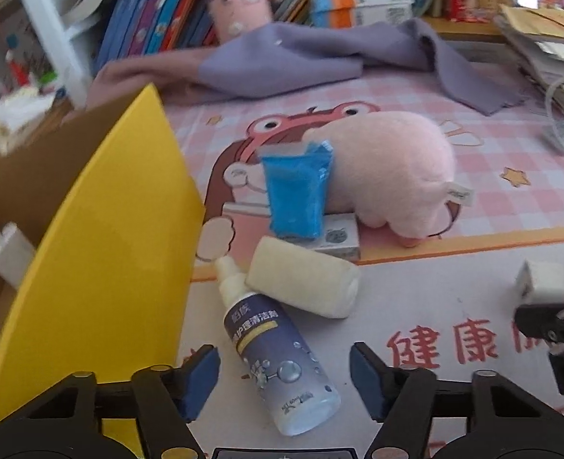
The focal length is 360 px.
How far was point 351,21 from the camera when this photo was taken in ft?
1.47

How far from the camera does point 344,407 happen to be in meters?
0.16

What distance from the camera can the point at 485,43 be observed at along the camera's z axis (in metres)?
0.43

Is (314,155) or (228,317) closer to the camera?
(228,317)

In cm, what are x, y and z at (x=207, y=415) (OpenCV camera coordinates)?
(-4.1, 10.0, 17.3)

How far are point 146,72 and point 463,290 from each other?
1.495 feet

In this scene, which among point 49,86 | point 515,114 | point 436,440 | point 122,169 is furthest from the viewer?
point 49,86

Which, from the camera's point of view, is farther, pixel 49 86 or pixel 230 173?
pixel 49 86

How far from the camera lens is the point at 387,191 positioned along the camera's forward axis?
0.20m

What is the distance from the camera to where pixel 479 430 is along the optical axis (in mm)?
58

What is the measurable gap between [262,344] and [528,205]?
8.81 inches

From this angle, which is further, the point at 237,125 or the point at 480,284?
the point at 237,125

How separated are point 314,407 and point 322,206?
121 mm

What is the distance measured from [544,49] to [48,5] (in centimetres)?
67.2

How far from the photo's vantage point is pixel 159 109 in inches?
8.67

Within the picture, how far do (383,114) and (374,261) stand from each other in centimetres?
9.4

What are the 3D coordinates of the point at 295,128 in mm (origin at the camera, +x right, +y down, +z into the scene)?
(13, -104, 360)

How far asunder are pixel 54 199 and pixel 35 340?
0.22 m

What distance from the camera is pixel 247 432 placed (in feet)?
0.54

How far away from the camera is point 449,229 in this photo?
0.23 m

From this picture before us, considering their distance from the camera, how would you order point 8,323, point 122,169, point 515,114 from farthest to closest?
point 515,114 > point 122,169 > point 8,323

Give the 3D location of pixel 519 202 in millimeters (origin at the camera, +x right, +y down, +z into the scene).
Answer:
(184, -25, 235)

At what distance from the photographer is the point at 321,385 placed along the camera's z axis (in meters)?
0.15
